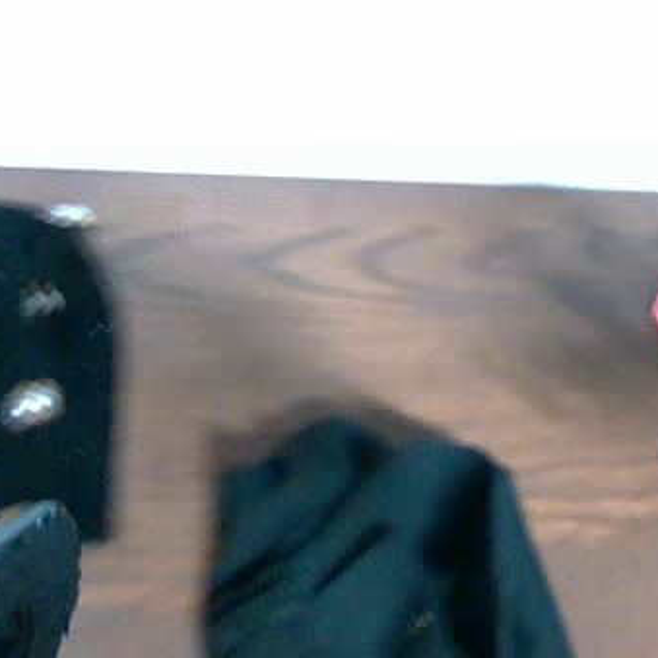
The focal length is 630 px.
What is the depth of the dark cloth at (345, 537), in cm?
37.6
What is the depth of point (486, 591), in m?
0.350
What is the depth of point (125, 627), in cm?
35.3
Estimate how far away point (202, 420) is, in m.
0.432
